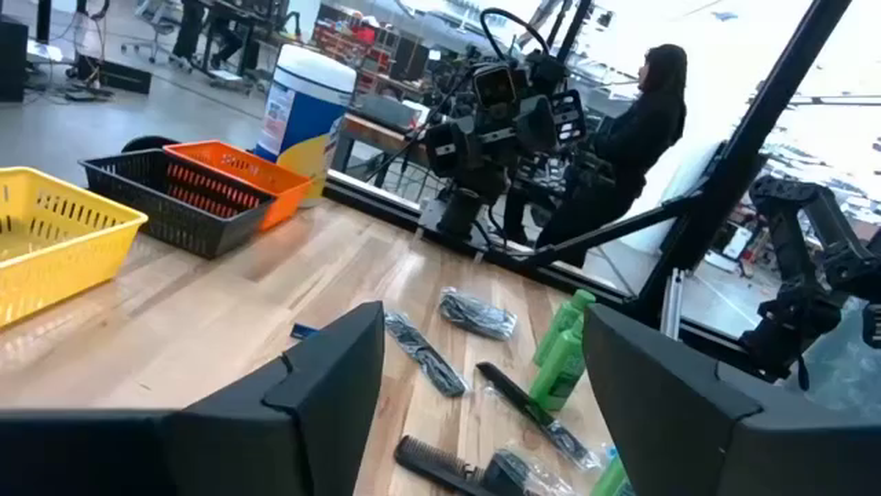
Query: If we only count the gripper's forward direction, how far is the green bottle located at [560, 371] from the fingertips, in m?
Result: 0.260 m.
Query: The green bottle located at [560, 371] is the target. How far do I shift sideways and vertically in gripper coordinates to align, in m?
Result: 0.100 m right / 0.192 m down.
